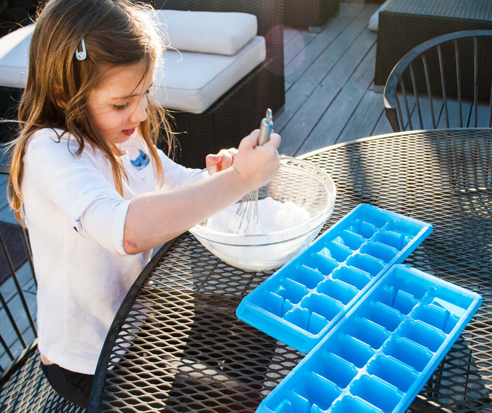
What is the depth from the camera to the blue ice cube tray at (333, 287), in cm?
71.7
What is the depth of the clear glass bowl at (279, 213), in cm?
74.5
